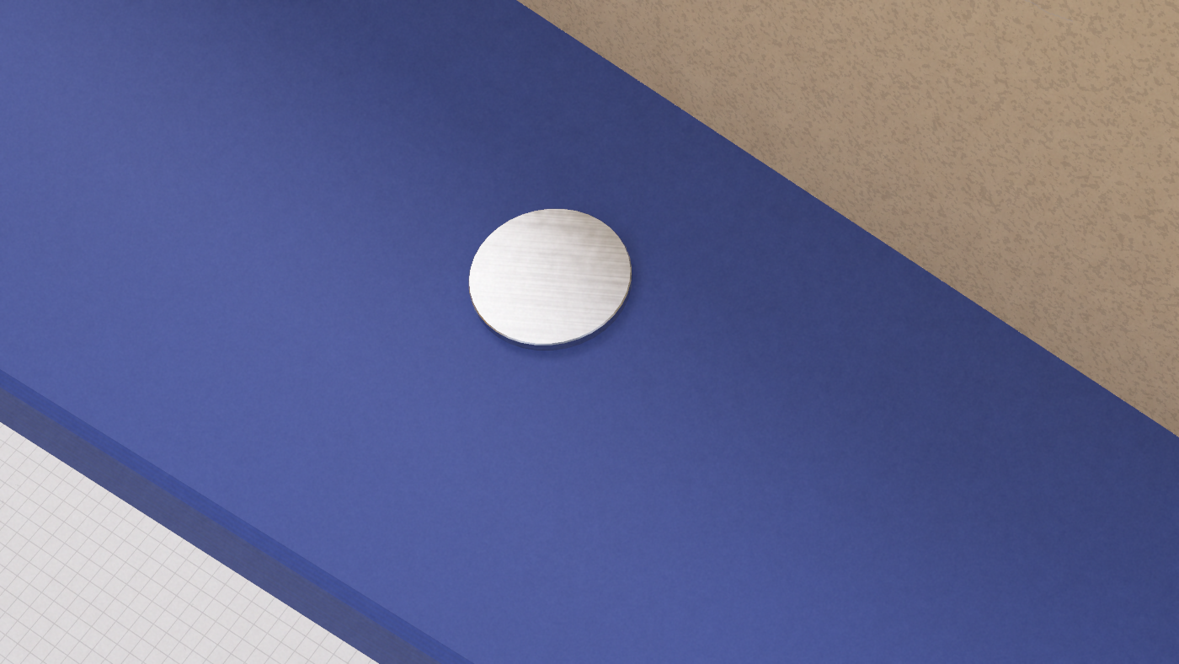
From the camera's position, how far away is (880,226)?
0.242 m

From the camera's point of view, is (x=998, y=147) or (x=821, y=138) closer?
(x=998, y=147)

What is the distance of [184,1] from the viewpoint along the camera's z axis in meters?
0.287

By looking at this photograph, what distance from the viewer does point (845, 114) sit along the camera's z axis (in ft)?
0.747

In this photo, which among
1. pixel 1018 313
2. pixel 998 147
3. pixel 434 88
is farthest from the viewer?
pixel 434 88

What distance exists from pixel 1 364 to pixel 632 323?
10.1 cm

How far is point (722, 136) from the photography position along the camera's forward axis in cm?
25.8

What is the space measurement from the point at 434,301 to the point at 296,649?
97.6 cm

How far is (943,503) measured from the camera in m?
0.220

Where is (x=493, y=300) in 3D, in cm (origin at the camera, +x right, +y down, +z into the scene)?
(-1.5, -0.5, 24.3)

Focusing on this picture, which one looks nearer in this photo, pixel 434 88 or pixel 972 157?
pixel 972 157

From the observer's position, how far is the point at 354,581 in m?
0.222

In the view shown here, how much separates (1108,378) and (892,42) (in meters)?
0.060

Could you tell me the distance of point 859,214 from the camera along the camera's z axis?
0.801ft

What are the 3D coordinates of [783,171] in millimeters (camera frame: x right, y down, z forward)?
(31, -26, 252)

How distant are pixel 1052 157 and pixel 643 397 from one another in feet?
0.227

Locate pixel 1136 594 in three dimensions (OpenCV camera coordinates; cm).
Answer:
(7.4, 3.5, 21.1)

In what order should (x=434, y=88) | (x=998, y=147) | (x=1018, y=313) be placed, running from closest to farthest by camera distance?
(x=998, y=147), (x=1018, y=313), (x=434, y=88)

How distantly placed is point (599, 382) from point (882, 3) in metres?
0.070

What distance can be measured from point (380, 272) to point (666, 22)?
0.199 ft

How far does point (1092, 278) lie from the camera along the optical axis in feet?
0.694

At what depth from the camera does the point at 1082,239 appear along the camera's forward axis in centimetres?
20.7
